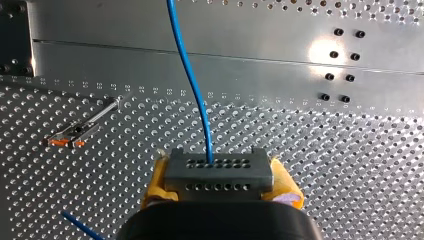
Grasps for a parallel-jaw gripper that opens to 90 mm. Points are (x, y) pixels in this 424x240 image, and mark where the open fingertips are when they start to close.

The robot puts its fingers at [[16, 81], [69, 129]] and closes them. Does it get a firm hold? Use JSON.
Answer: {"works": false, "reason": "finger_hits_object"}

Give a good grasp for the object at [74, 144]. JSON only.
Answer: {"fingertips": [[69, 154], [80, 112]]}

